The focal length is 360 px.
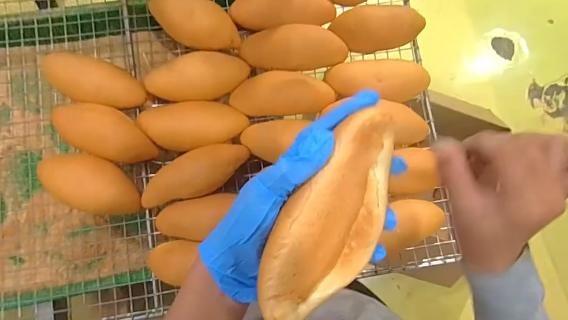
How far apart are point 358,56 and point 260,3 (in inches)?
6.63

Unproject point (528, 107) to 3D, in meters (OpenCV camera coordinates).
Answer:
(1.039, -0.221, 1.465)

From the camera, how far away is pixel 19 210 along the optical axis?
1.970 feet

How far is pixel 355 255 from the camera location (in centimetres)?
23.7

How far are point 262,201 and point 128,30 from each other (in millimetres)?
463

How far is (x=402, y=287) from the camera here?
127.2cm

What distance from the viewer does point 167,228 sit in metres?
0.51

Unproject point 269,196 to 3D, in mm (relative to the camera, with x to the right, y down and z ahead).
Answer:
(-8, 24, 232)

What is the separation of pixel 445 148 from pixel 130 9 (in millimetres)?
534

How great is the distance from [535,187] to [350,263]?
12.5 centimetres

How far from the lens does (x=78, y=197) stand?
497 millimetres

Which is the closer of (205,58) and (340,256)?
(340,256)

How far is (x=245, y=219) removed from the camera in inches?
9.54

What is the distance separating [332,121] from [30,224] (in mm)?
569

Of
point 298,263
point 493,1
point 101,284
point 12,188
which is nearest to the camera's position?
point 298,263

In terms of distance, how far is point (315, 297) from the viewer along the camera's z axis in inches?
9.26

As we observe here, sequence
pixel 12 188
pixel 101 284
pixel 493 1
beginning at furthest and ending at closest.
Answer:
pixel 493 1 > pixel 12 188 > pixel 101 284

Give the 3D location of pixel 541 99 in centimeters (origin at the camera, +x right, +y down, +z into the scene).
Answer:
(109.5, -25.6, 146.2)

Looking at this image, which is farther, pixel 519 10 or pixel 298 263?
pixel 519 10

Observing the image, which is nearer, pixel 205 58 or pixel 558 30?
pixel 205 58

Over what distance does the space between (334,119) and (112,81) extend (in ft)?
1.31

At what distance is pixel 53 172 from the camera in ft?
1.62

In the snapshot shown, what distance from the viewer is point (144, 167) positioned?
0.53 meters
